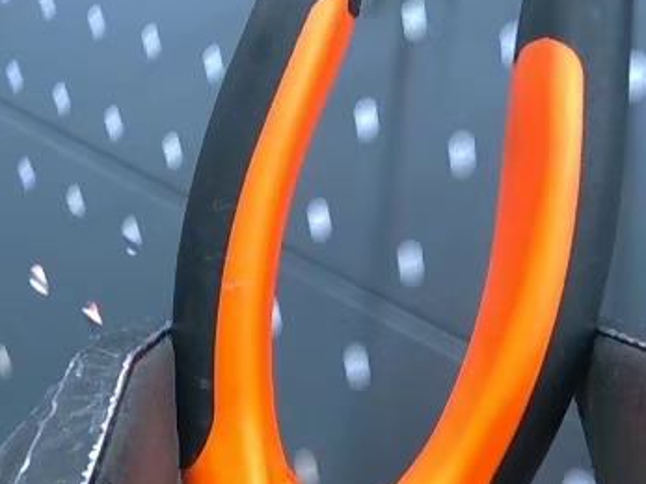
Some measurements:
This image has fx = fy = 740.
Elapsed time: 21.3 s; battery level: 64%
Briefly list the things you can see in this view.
Tool handles, gripper fingers, dark surface with pale spots
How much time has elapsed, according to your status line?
21.3 s
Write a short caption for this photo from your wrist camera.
Orange and black handles up close
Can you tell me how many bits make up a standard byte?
Eight bits
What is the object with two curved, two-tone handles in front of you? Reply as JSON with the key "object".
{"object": "pliers"}
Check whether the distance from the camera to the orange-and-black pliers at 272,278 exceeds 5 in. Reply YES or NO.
NO
